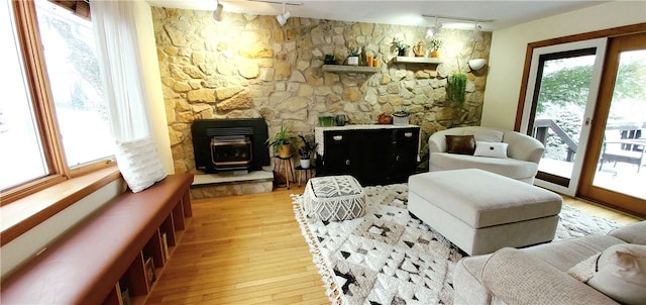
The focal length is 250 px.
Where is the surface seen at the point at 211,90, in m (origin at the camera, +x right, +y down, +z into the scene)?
(-1.44, -0.80, 3.26)

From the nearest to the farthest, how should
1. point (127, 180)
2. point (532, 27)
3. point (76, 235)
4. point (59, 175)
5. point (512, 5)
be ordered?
point (76, 235) → point (59, 175) → point (127, 180) → point (512, 5) → point (532, 27)

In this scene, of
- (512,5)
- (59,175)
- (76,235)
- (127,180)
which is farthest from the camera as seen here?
(512,5)

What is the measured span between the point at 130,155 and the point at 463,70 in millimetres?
4605

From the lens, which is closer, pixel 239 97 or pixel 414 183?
pixel 414 183

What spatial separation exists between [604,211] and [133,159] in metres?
4.75

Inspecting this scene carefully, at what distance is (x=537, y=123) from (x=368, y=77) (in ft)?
8.26

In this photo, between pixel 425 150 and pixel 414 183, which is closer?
pixel 414 183

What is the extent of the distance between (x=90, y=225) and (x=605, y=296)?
241cm

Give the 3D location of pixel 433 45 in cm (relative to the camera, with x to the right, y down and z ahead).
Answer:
(169, -163, 386)

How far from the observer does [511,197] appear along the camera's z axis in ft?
6.12

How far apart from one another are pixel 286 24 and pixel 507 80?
11.3ft

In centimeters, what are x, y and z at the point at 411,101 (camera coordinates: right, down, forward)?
(142, -82, 405)

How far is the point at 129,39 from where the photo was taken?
2.18 metres

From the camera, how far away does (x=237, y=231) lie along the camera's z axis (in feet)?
7.72

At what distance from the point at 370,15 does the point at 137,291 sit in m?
3.63

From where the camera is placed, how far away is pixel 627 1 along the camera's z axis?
2650 mm

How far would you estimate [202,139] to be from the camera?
3.22 metres

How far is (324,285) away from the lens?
5.45ft

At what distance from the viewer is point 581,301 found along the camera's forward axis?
2.39 feet

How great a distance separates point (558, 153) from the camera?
3.44 m

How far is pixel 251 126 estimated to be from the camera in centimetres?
336
